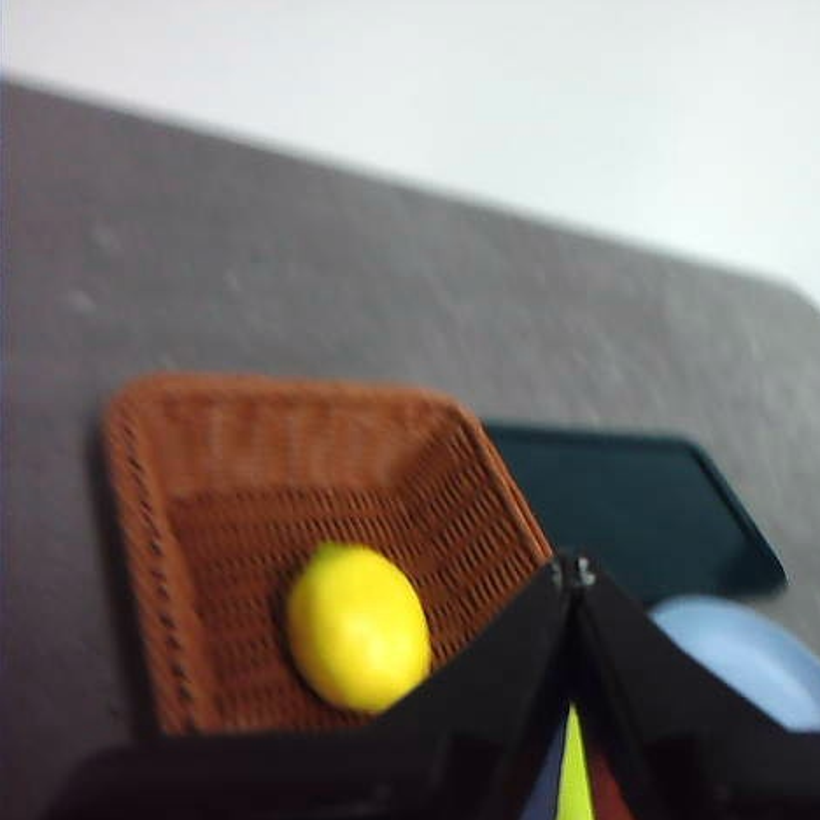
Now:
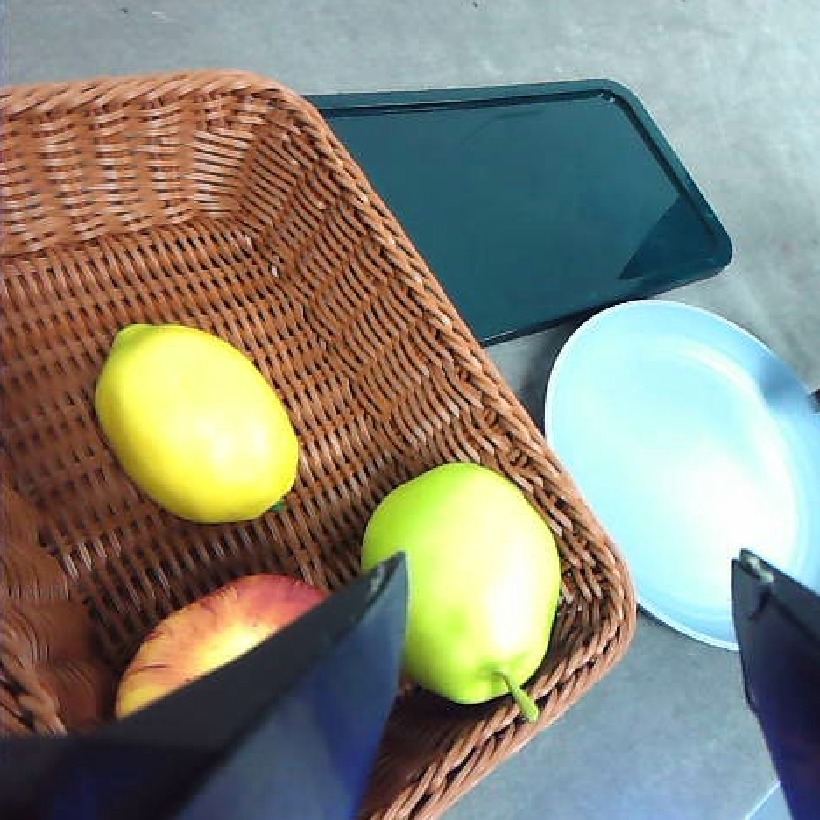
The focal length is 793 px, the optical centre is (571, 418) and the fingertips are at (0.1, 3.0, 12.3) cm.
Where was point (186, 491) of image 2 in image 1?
[346, 674]
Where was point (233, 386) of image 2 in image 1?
[397, 598]
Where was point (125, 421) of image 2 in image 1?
[315, 611]
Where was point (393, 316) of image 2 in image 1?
[512, 573]
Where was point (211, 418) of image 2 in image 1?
[378, 619]
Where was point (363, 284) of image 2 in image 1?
[492, 547]
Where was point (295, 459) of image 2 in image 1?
[426, 666]
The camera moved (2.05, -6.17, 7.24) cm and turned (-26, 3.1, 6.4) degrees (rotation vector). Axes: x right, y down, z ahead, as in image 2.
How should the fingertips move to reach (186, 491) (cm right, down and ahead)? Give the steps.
Match in image 1: (346, 674)
Lens distortion: small
Without the rotation = (346, 674) rotated by (26, -3.1, -6.4) degrees = (319, 332)
Shift in y = 332 - 491 = -159 px
Pixels from centre = 332 - 418 = -86 px
Depth = (focal length * move down - pixels from centre * move ahead) / shift = (793 * (-6.17) - (-86) * 7.24) / (-159) = (-4892.81 - (-622.64)) / (-159) = -4270.17 / (-159) = 26.9 cm
Right of the camera = (x - centre x) * depth / focal length = (186 - 571) * 26.9 / 793 = -13.1 cm
Down from the camera = (y - centre y) * depth / focal length = (491 - 418) * 26.9 / 793 = 2.5 cm
From the fingertips = (right, down, depth) - fingertips = (-13.1, 2.5, 26.9) - (0.1, 3.0, 12.3) = (-13.2, -0.5, 14.6) cm
Between the fingers? no
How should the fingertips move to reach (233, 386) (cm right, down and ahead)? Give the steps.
Match in image 1: (397, 598)
Lens distortion: small
Without the rotation = (397, 598) rotated by (26, -3.1, -6.4) degrees = (353, 254)
Shift in y = 254 - 386 = -132 px
Pixels from centre = 254 - 418 = -164 px
Depth = (focal length * move down - pixels from centre * move ahead) / shift = (793 * (-6.17) - (-164) * 7.24) / (-132) = (-4892.81 - (-1187.36)) / (-132) = -3705.45 / (-132) = 28.1 cm
Right of the camera = (x - centre x) * depth / focal length = (233 - 571) * 28.1 / 793 = -12.0 cm
Down from the camera = (y - centre y) * depth / focal length = (386 - 418) * 28.1 / 793 = -1.1 cm
From the fingertips = (right, down, depth) - fingertips = (-12.0, -1.1, 28.1) - (0.1, 3.0, 12.3) = (-12.1, -4.1, 15.8) cm
Between the fingers? no
